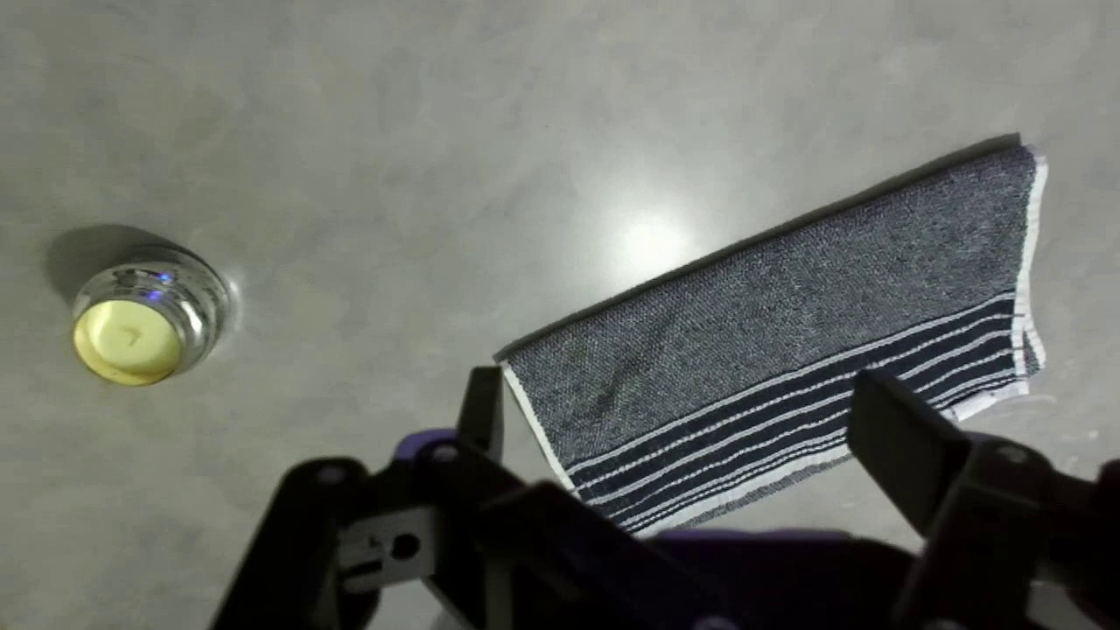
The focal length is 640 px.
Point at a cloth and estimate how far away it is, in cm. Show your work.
Position in the image: (682, 392)
Opposite edges: (545, 454), (1029, 264)
Span in pixels = sqrt((1029 - 545)^2 + (454 - 264)^2) = 520 px
Real span: about 43.7 cm
Depth = focal length * real span / span in pixels = 640 * 43.7 / 520 = 53.8 cm
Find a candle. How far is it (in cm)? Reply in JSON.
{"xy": [126, 339], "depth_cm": 37.7}
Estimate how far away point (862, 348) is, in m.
0.542
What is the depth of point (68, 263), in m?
0.414
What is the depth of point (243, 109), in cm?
39.3
